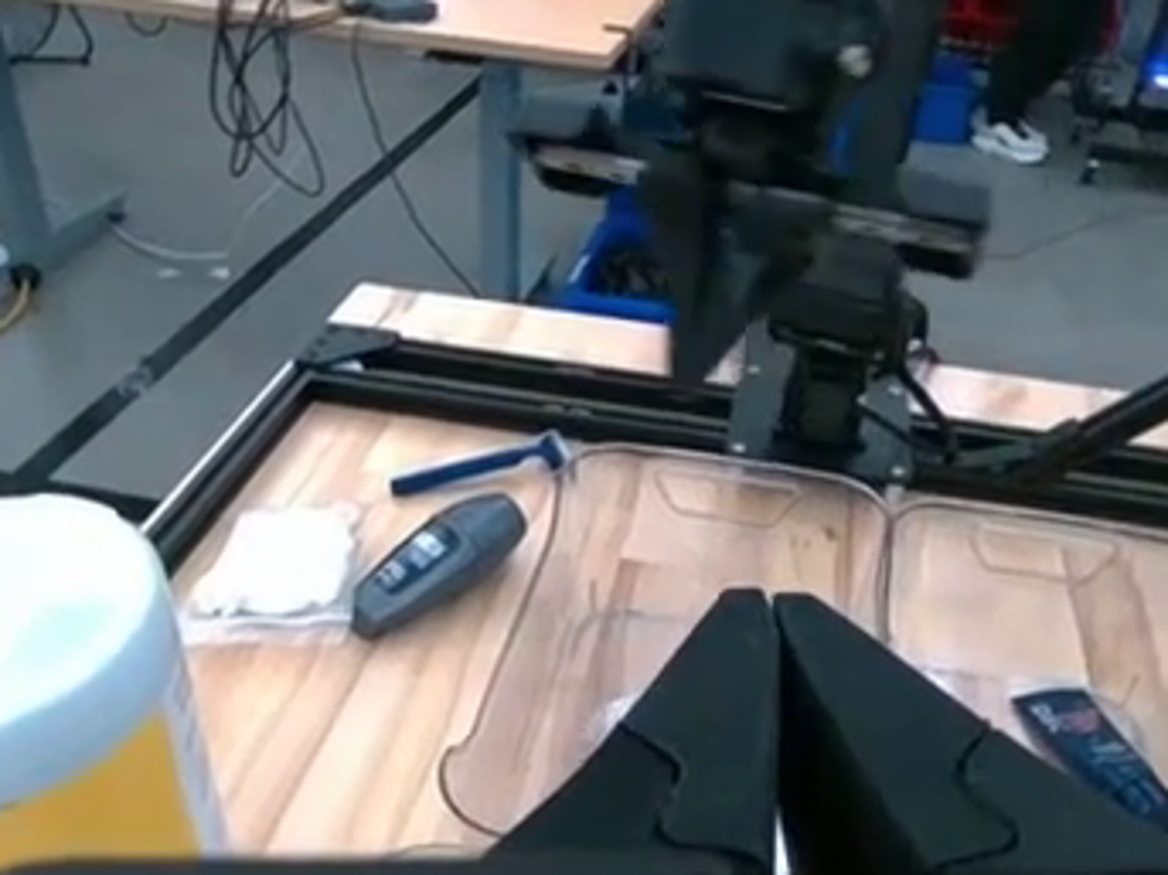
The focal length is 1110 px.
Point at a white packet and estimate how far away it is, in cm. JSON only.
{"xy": [274, 587], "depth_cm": 61.9}
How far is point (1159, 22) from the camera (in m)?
3.862
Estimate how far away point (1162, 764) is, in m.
0.577
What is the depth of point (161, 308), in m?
2.642
